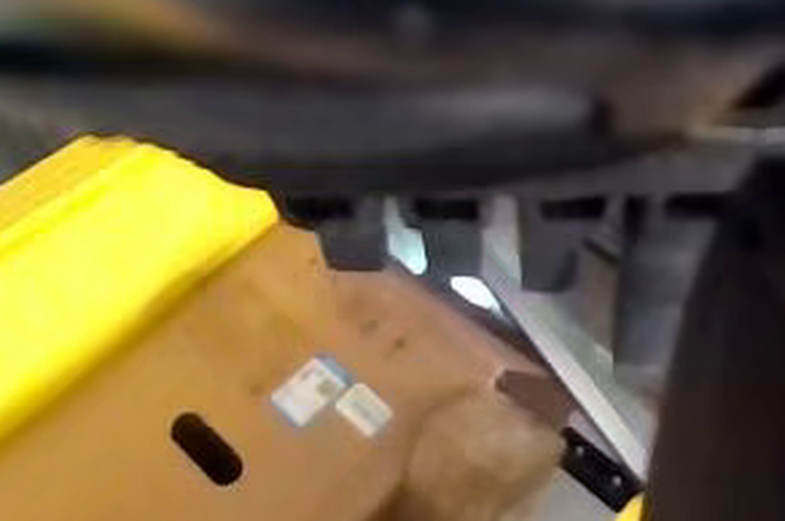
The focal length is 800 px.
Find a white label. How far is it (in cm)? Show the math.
Location: (318, 382)
Edges: (284, 415), (335, 364)
Apparent size = √((335 − 284)² + (415 − 364)²) = 72 px
True size ≈ 5.7 cm
Depth = focal length × true size / apparent size = 800 × 5.7 / 72 = 63.3 cm
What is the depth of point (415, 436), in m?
0.62
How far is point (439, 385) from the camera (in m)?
0.64
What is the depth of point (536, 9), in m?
0.05
